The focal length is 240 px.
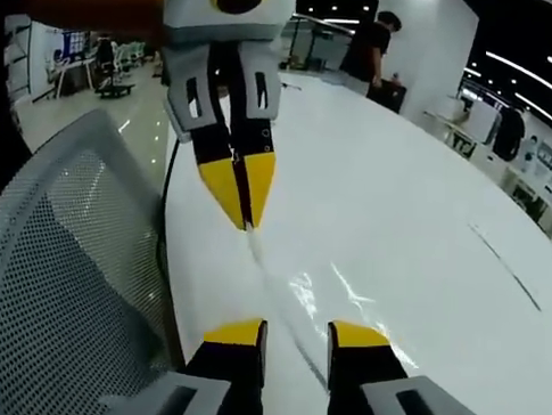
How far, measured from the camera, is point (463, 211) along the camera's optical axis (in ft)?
1.498

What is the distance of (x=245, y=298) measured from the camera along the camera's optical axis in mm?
229

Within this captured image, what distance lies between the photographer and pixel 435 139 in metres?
0.989

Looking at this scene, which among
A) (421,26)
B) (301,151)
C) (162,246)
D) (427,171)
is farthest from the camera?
(421,26)

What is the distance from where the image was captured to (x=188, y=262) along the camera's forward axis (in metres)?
0.249

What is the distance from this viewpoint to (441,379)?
0.532ft

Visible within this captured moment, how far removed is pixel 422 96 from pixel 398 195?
7.663 ft

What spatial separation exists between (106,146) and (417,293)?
431 mm

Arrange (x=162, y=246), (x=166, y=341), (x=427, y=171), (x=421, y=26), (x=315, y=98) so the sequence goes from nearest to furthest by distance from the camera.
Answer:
(x=166, y=341), (x=162, y=246), (x=427, y=171), (x=315, y=98), (x=421, y=26)

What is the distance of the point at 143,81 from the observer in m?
3.956

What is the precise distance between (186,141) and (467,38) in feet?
10.581

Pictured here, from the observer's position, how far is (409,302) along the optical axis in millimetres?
246

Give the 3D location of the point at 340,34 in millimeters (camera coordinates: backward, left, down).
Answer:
(-3996, -1305, -3689)

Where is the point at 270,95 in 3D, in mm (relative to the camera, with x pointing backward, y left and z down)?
(-144, 5, -73)

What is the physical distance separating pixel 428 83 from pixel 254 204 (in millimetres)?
2731

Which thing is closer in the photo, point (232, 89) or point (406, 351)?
point (232, 89)

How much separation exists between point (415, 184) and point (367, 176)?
0.146 m

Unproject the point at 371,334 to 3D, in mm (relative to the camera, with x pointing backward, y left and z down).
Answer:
(-84, -39, 53)

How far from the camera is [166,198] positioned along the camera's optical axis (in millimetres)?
325

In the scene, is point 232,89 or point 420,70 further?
point 420,70

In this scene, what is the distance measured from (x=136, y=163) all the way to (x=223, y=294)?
8.17 inches

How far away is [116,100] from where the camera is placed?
10.202 ft

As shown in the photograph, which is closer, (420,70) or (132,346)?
(132,346)
